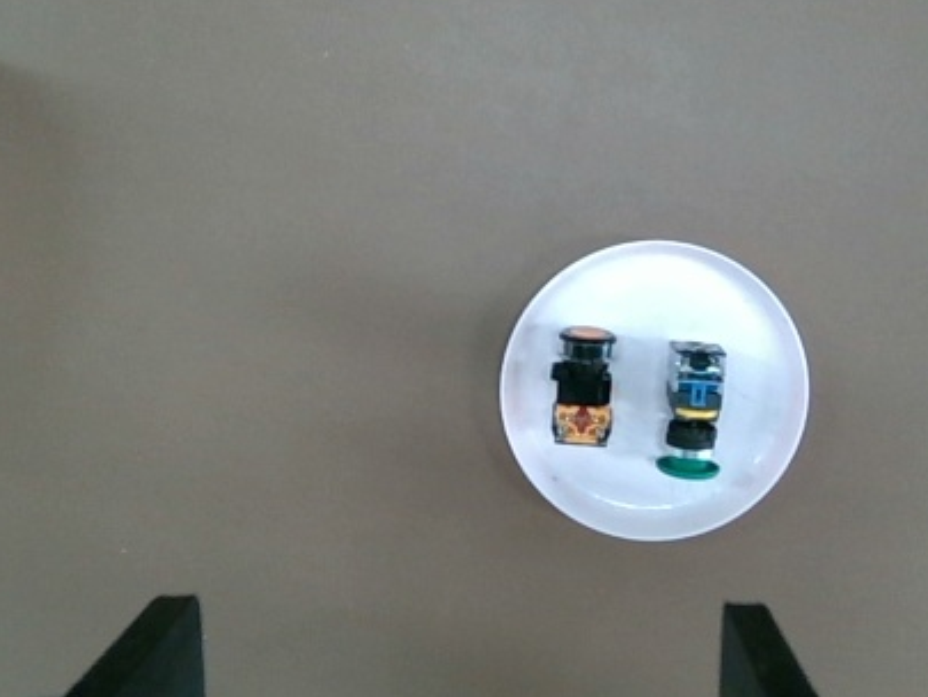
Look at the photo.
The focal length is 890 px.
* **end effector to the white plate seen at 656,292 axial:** 0.38 m.
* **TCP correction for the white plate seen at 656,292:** Right 0.09 m, up 0.02 m.
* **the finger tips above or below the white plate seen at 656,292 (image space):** Below.
